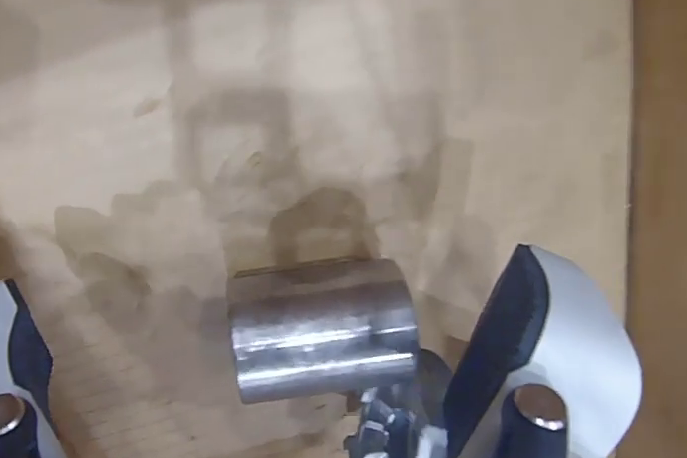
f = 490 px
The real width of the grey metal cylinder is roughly 5.1cm.
